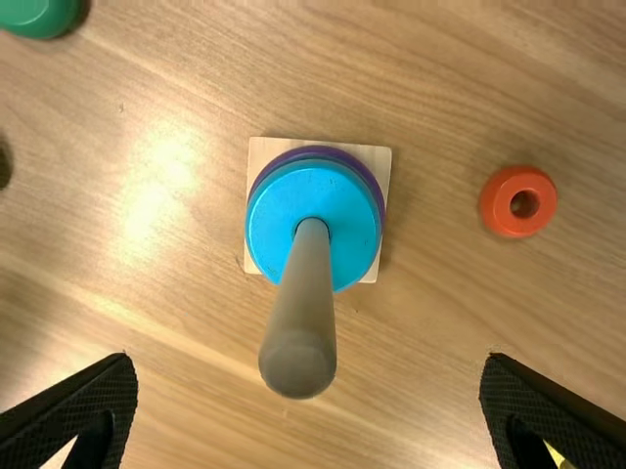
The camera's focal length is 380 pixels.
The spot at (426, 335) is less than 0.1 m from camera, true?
no
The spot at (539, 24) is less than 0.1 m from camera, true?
no
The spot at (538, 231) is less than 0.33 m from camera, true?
yes
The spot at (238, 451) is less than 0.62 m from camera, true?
yes
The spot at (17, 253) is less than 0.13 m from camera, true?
no
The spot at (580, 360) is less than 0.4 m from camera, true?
yes
